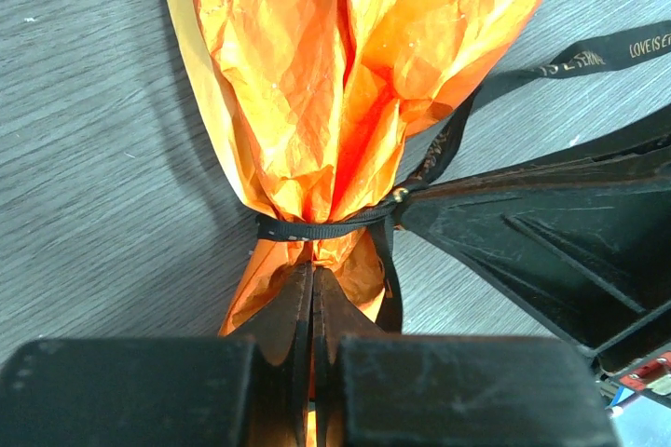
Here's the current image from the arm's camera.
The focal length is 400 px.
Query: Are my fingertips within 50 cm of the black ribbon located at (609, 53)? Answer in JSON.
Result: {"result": true}
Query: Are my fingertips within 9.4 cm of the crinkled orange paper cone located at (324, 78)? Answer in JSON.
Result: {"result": true}
